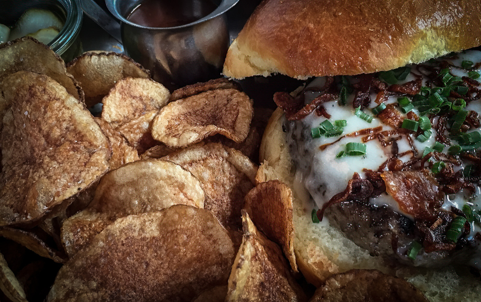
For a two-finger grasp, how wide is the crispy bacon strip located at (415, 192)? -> 0.7 in.
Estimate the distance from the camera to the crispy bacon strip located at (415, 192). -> 7.9 in.
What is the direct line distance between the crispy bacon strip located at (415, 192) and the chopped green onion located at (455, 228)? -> 0.7 in.
